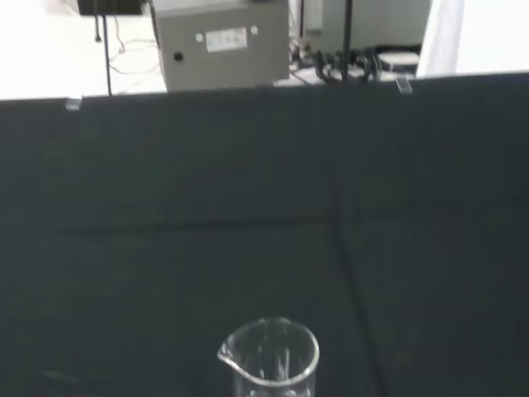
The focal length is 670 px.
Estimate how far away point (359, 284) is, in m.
0.70
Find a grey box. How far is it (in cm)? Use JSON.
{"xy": [222, 42], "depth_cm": 223.7}
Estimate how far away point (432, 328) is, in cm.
65.2
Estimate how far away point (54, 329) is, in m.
0.66
